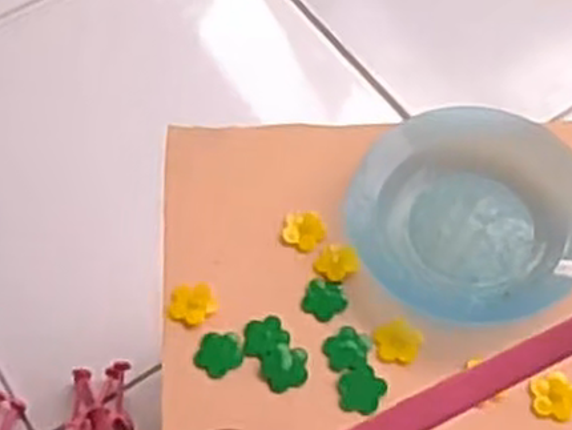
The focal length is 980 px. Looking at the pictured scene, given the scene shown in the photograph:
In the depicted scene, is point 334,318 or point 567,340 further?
point 334,318

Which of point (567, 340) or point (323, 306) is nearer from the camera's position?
point (567, 340)

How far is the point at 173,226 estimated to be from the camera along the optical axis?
534 mm

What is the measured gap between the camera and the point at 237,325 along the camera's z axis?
0.503 meters

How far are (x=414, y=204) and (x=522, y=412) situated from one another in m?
0.118

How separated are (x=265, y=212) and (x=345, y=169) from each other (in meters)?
0.049

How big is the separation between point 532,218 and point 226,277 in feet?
0.531

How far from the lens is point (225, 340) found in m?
0.500

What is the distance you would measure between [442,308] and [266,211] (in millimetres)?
108

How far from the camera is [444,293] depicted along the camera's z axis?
1.657 ft

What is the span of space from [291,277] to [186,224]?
65 mm

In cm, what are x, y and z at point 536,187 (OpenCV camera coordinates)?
(13.0, -1.4, 50.2)

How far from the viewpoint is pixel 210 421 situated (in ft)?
1.565

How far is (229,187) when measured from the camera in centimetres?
54.1

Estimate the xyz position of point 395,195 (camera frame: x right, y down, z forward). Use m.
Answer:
(0.058, -0.010, 0.513)

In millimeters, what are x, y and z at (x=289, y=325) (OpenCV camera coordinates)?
(2, 56, 500)

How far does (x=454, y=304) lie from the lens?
0.504 meters

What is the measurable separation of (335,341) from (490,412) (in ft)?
0.273

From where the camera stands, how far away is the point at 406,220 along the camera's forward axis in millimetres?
513

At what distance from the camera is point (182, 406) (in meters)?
0.483
